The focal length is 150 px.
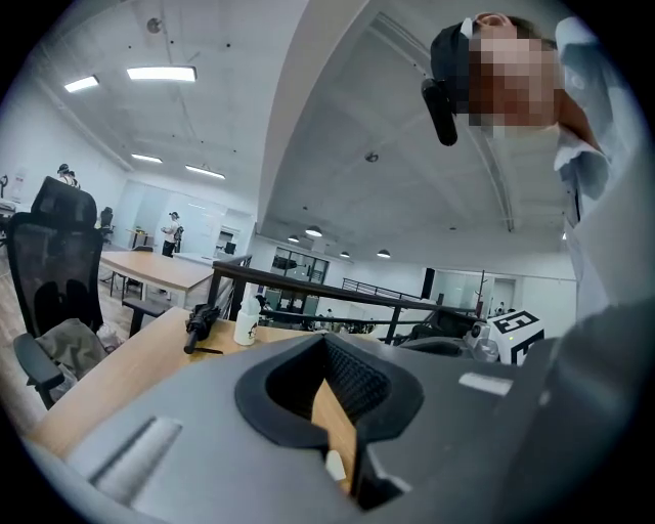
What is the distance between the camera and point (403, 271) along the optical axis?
19.749ft

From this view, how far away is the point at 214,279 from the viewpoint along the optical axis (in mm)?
767

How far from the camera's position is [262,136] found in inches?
110.13

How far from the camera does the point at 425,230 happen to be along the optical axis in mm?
4755

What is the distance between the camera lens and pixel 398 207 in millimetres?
4089

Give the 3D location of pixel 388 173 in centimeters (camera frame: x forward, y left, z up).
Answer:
(301.7, -146.1, 185.3)

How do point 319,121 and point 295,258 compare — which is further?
point 295,258

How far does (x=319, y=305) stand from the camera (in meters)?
7.518

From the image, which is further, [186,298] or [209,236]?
[209,236]

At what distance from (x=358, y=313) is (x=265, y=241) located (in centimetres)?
493.8

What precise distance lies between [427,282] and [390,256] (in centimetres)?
182.1

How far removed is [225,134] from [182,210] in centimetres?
278.5

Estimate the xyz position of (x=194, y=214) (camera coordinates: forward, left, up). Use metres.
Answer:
(4.003, 4.077, 1.358)

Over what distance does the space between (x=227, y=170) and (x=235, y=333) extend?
5.537m

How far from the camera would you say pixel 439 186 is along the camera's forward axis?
283.1cm

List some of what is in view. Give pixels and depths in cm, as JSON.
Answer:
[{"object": "bare concrete ceiling", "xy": [339, 154], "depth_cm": 283.4}]

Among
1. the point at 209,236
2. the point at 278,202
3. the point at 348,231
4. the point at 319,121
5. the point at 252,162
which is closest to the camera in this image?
the point at 319,121

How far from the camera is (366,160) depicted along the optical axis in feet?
6.773
